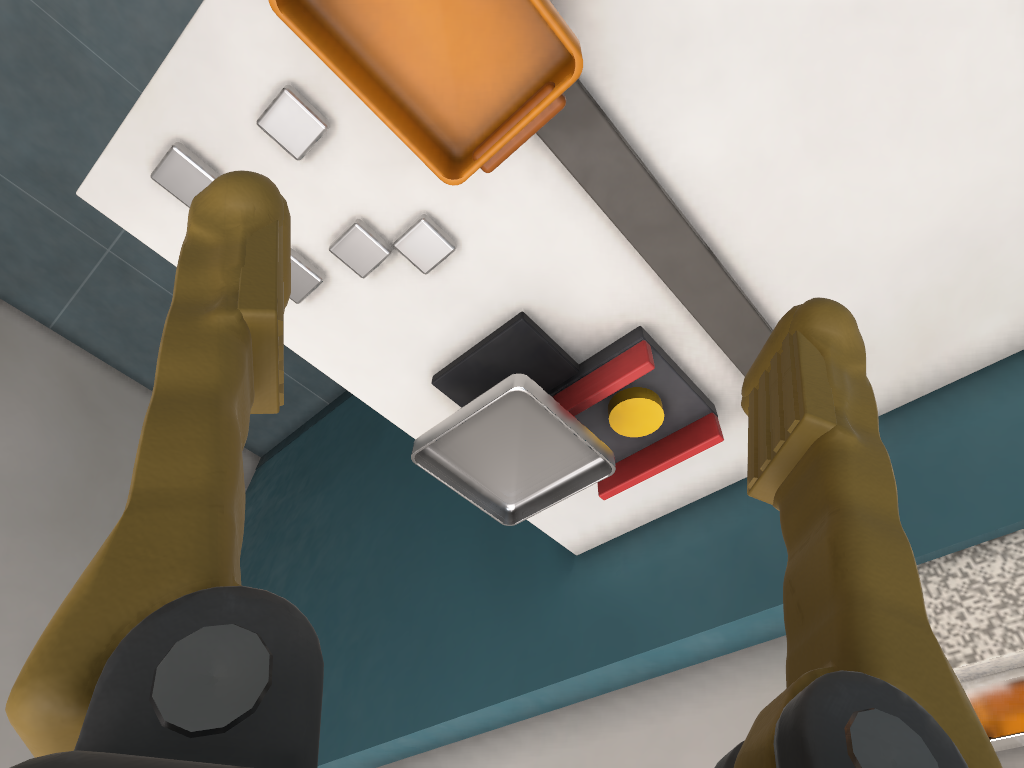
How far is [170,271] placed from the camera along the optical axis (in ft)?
4.983

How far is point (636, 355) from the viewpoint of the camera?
50.5 centimetres

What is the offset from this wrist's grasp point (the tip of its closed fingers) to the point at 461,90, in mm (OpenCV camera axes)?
(-34, -146, 219)

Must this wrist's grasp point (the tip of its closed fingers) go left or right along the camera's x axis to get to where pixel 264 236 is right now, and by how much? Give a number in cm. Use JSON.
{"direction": "left", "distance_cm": 4.8}

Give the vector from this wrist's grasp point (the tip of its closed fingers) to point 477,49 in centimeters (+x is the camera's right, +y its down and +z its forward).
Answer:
(-2.4, -16.2, 20.5)

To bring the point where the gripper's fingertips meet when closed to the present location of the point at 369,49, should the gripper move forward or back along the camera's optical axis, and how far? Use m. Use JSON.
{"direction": "forward", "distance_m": 0.207}

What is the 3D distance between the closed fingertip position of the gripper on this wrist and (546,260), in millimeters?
363

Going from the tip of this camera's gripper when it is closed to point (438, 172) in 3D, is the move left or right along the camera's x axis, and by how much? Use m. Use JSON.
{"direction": "left", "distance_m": 0.047}

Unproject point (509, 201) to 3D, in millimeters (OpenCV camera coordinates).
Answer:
(-2, -133, 458)

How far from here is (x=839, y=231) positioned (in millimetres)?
463

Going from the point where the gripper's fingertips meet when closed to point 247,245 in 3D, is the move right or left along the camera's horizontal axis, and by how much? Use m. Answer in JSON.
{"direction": "left", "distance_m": 0.049}

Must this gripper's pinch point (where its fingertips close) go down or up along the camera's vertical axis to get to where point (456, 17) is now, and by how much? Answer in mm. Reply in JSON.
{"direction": "up", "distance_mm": 173}

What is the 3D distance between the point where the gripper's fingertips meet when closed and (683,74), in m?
0.334

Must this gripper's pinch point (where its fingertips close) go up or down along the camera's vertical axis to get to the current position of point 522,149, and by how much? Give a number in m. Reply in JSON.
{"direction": "up", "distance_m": 0.143}

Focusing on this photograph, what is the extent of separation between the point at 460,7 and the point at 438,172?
0.083m

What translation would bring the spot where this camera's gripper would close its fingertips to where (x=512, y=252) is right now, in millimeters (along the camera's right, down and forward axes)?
(-5, -82, 351)

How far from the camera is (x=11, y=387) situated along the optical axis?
1507 mm

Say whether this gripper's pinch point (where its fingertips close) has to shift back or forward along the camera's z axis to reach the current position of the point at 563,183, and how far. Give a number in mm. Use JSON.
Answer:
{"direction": "forward", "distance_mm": 313}

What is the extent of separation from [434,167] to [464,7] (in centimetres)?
8.1

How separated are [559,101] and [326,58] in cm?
12.0
